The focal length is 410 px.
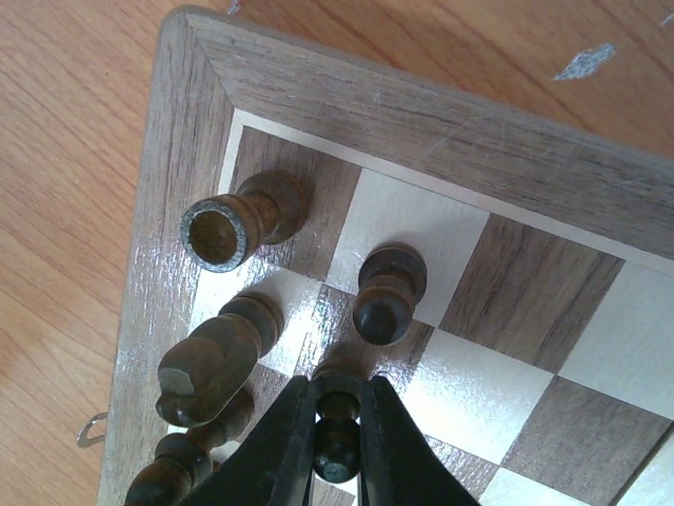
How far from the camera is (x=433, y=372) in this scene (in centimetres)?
10.4

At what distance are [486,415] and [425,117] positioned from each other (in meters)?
0.074

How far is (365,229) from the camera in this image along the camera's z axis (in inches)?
3.82

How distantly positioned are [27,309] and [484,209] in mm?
176

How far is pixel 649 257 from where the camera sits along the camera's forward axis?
8.5cm

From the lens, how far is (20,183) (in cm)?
14.6

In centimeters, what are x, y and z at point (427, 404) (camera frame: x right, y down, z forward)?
(2.3, 4.0, 10.7)

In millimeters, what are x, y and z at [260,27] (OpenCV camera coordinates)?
(-17, -50, 91)

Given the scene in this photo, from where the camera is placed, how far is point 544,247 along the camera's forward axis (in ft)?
0.291

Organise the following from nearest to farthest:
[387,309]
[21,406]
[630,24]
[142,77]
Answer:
1. [387,309]
2. [630,24]
3. [142,77]
4. [21,406]

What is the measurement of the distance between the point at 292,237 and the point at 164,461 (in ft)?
0.194

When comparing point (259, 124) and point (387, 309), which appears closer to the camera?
point (387, 309)

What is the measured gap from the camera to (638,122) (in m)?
0.100

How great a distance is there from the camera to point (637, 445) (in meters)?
0.097

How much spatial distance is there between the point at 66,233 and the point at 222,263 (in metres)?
0.108

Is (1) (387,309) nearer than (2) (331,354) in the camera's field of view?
Yes

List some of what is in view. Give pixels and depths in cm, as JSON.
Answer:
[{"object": "dark rook", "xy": [234, 224], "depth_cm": 7.1}, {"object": "dark pawn", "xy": [339, 438], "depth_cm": 8.5}]

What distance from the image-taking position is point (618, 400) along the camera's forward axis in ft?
0.311
